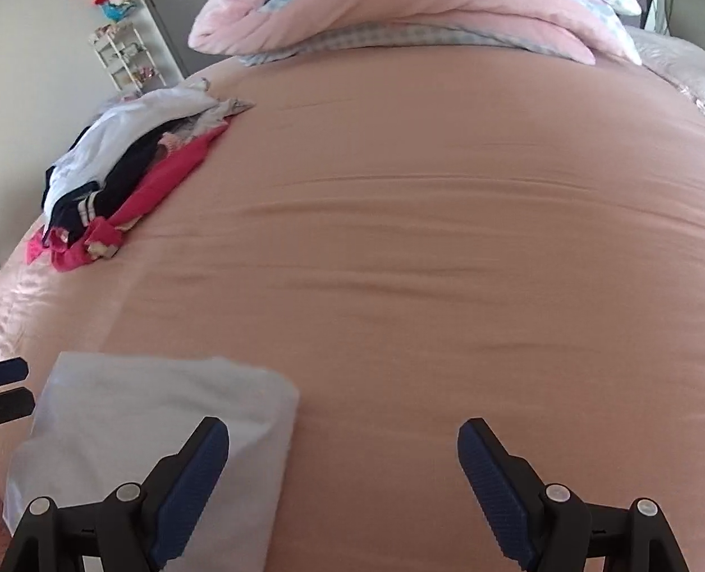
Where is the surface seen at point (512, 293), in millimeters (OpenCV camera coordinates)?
(87, 2, 175)

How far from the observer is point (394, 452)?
0.137 meters

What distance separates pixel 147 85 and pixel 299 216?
2583 mm

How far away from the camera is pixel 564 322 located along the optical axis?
0.156 metres

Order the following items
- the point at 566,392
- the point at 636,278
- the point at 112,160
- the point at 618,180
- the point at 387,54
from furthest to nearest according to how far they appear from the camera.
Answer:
the point at 387,54 → the point at 112,160 → the point at 618,180 → the point at 636,278 → the point at 566,392

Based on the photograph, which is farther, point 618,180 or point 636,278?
point 618,180

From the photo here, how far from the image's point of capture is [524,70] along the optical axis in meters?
0.406

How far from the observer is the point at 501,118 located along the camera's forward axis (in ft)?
1.009

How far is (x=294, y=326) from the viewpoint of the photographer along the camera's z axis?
0.195 metres

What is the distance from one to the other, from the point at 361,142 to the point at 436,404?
0.865 feet

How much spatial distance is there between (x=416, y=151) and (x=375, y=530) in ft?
0.931

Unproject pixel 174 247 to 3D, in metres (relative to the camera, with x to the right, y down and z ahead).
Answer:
(-0.162, -0.039, 0.285)

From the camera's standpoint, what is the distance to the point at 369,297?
19.5 centimetres

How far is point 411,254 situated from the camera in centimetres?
21.0

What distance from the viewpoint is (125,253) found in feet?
1.015

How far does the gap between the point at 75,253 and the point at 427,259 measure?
40.3 centimetres

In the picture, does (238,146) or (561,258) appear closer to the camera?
(561,258)
